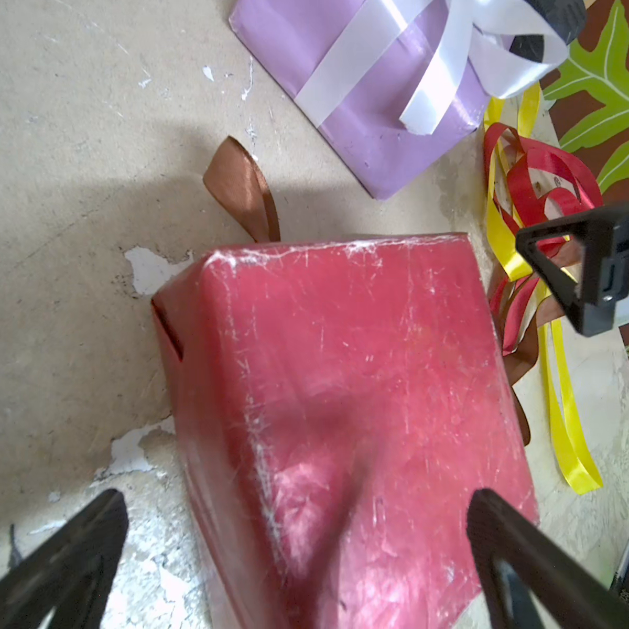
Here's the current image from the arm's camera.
If the end effector should aim straight at the dark red gift box seen at (x=342, y=391), what in-plane move is needed?
Right 1.2 centimetres; up 1.6 centimetres

How far is it, along the gripper's heading, from the fingertips to the lilac box seen at (x=289, y=31)?
About 17.1 centimetres

Must the jaws be moved left so they line up with the brown ribbon seen at (x=237, y=186)? Return a boolean.
True

how far in front of the tool tip is the brown ribbon seen at (x=237, y=186), along the approach
About 11.7 centimetres

State whether the white ribbon seen at (x=481, y=20) appears left or right of the gripper.
Right

Sideways move to line up with the lilac box seen at (x=289, y=31), please.
Left 0.7 centimetres

Forward distance along the approach axis, fingertips to the dark red gift box seen at (x=342, y=391)?
About 2.7 centimetres

